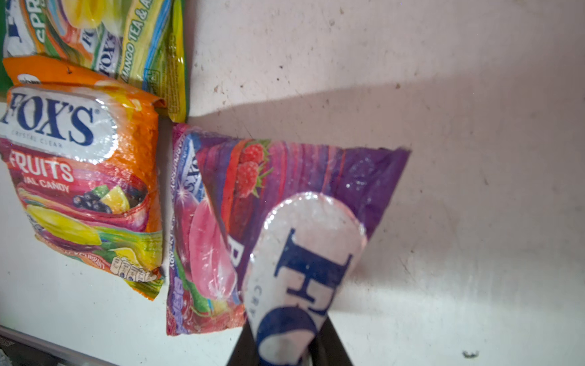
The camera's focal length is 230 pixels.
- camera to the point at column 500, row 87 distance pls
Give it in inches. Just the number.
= 3.9
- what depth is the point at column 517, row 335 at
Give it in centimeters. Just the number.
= 11.3
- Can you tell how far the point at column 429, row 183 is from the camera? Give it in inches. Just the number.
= 4.4
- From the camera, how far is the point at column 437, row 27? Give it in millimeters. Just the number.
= 102
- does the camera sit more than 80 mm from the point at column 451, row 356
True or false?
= true
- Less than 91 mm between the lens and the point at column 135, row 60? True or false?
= false
